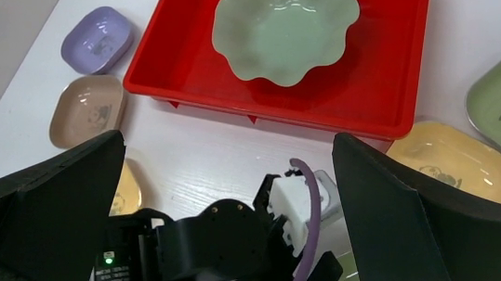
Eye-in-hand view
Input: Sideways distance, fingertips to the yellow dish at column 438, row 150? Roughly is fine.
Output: 26 cm to the right, more or less.
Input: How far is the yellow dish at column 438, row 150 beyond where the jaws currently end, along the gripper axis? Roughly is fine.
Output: 17 cm or so.
